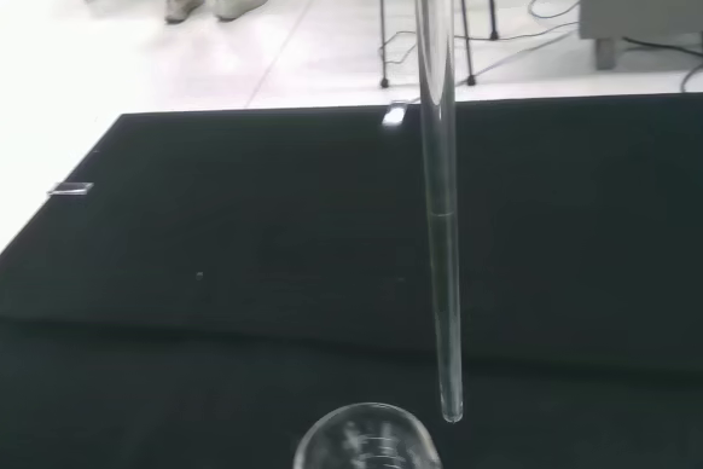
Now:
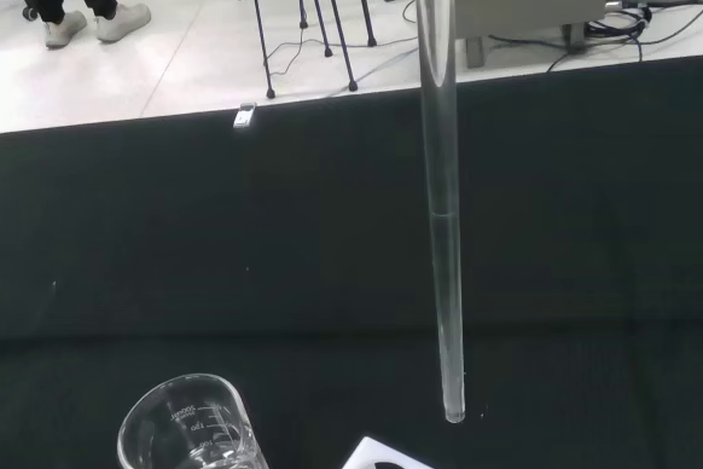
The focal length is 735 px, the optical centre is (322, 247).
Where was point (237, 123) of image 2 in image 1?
[386, 122]
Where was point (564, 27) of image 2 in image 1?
[702, 34]
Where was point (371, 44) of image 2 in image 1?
[493, 37]
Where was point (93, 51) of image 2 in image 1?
[210, 28]
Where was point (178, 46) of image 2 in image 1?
[293, 28]
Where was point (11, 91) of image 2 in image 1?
[130, 62]
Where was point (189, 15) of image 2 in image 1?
out of view
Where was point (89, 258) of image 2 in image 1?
[235, 250]
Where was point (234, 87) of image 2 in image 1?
[349, 74]
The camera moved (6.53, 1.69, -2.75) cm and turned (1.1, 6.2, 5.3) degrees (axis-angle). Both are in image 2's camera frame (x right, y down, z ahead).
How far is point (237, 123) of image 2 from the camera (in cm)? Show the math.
Match in image 1: (386, 122)
Lens distortion: small
Without the rotation = (386, 122) rotated by (-1.1, -6.2, -5.3) degrees = (295, 135)
Disparity in x = 295 - 237 = 58 px
Pixels from centre = 295 - 322 = -27 px
Depth = (focal length * move right - pixels from centre * move ahead) / disparity = (735 * 6.53 - (-27) * (-2.75)) / 58 = (4799.55 - 74.25) / 58 = 4725.3 / 58 = 81.5 cm
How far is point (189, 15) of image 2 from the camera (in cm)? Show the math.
Match in image 1: out of view, so can't triangulate
Depth ~ 303.9 cm
